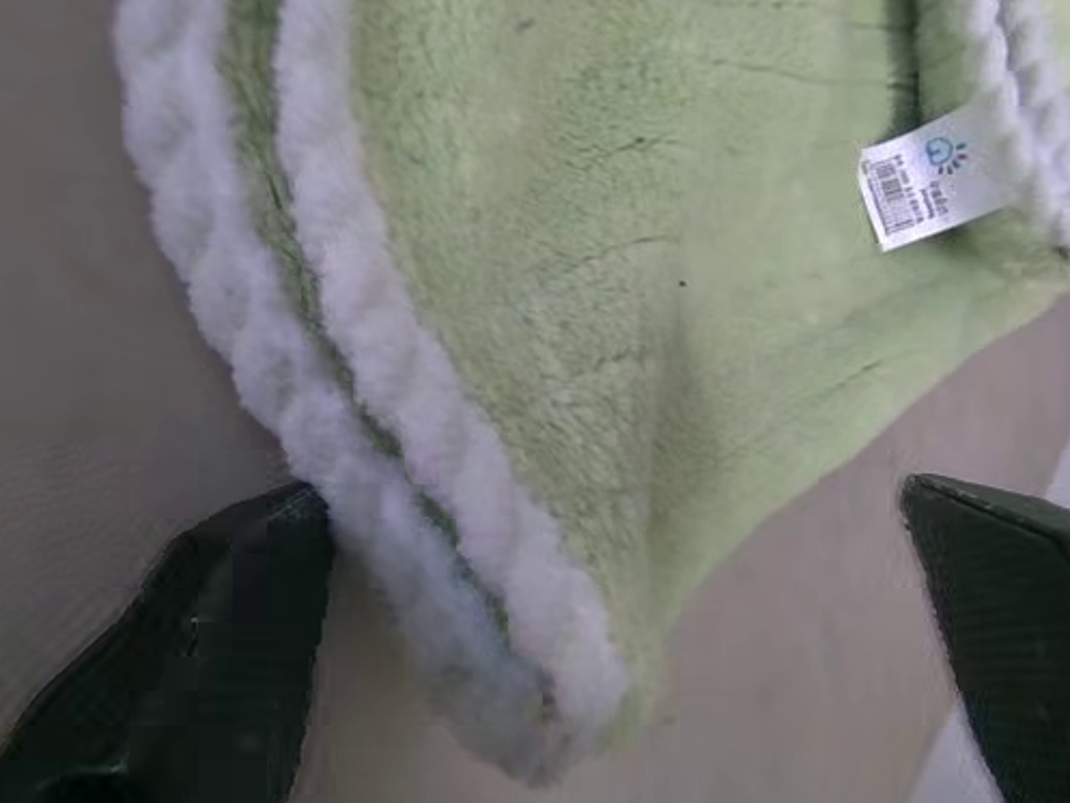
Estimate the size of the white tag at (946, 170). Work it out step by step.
Real size ≈ 3.3 cm
Opposite edges: (866, 203), (998, 150)
Size in the image = √((998 - 866)² + (203 - 150)²) = 142 px
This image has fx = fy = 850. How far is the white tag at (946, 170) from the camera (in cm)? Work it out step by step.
Depth = focal length × real size / size in the image = 850 × 3.3 / 142 = 19.8 cm
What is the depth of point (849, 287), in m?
0.186
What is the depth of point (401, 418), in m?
0.082
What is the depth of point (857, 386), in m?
0.185
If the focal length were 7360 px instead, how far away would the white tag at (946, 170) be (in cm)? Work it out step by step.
Depth = focal length × real size / size in the image = 7360 × 3.3 / 142 = 171.0 cm
